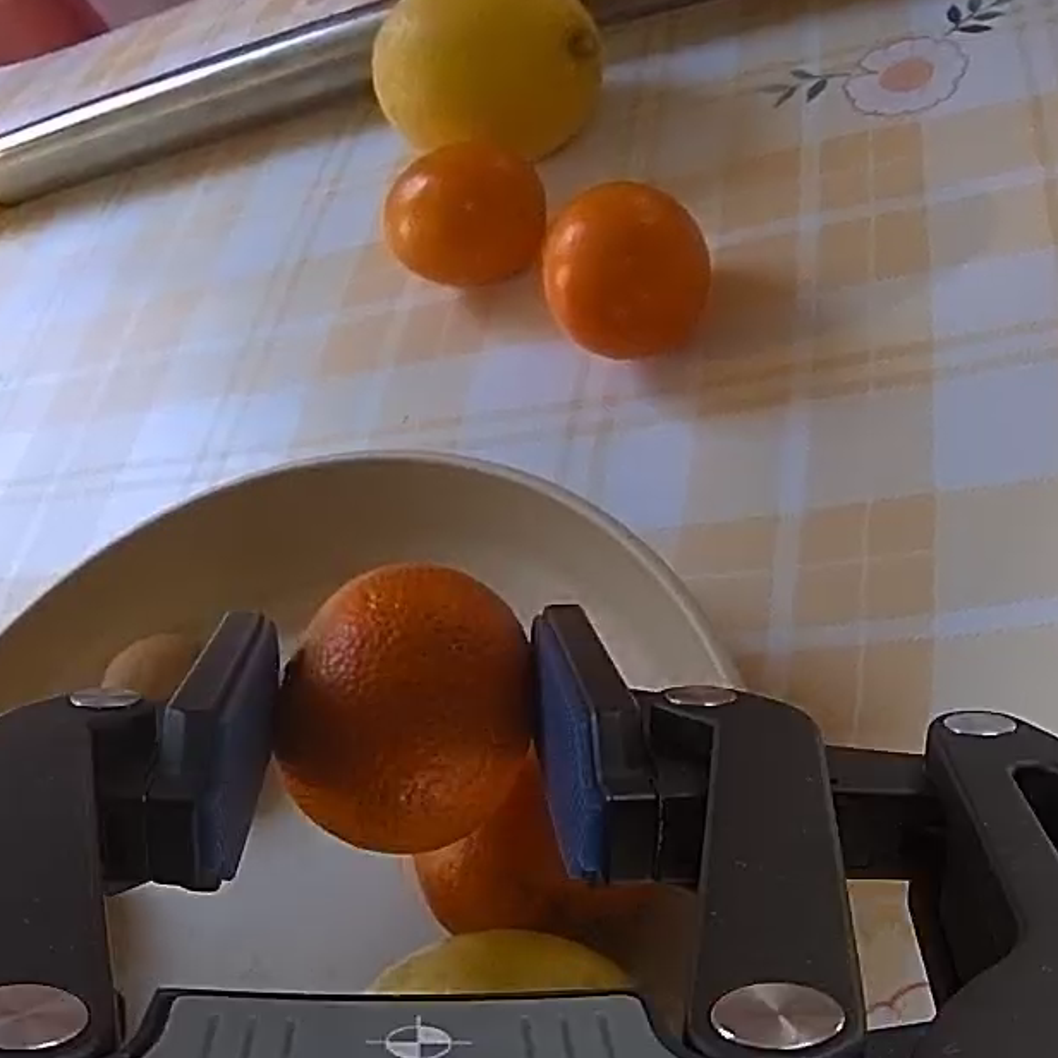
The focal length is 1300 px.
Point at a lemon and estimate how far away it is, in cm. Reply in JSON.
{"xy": [485, 50], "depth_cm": 31.2}
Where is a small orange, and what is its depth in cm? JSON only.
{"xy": [629, 260], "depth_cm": 25.6}
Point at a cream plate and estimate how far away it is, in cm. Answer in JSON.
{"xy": [313, 911], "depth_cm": 21.4}
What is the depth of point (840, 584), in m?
0.211
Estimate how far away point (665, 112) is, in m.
0.328
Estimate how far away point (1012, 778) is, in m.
0.079
